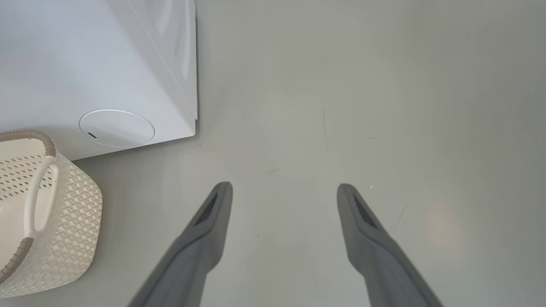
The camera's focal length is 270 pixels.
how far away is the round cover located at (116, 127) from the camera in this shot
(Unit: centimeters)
40.4

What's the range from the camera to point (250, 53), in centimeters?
54.1

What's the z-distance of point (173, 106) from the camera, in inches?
15.2

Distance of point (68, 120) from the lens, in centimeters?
37.3

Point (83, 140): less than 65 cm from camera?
Yes.

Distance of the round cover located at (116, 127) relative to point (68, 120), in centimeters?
6.2

